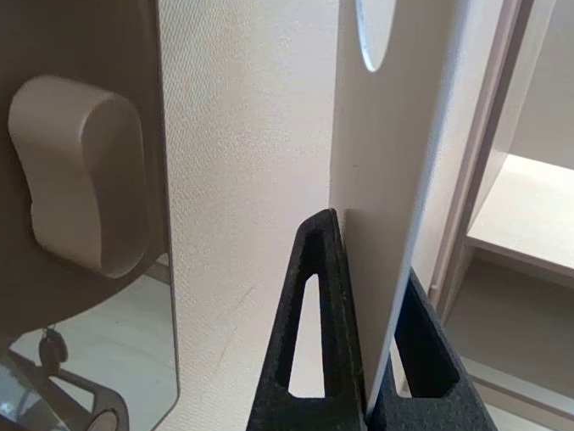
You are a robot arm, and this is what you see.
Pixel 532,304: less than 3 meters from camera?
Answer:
yes
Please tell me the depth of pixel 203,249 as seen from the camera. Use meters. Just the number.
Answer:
0.227
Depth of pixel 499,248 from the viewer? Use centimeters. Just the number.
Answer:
105.5
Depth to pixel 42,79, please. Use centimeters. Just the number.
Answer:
10.0
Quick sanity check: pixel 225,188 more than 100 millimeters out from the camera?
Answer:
yes
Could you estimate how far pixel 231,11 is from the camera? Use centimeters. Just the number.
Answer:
20.1
